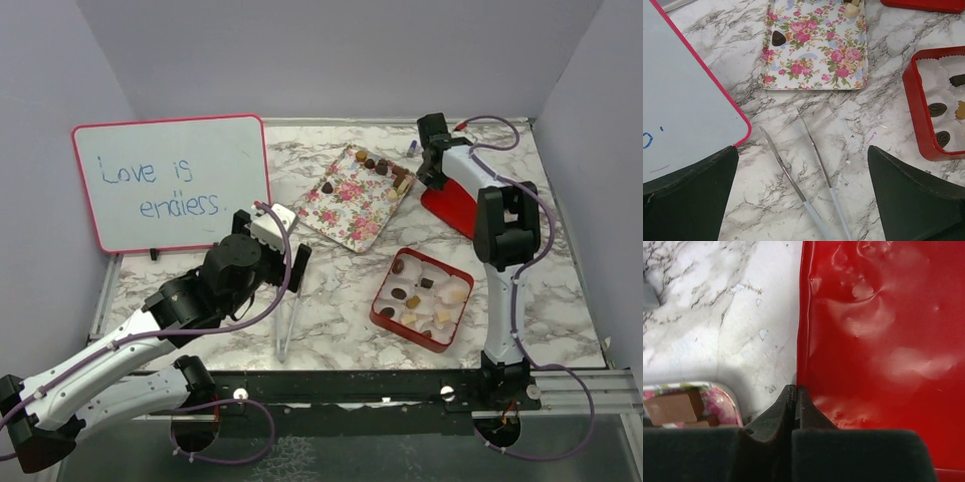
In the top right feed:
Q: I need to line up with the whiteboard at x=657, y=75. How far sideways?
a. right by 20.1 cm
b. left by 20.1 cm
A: b
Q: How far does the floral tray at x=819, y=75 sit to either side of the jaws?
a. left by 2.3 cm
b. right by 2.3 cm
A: b
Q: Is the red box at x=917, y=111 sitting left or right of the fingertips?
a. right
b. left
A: a
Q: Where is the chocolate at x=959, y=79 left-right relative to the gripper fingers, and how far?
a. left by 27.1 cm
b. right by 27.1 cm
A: b
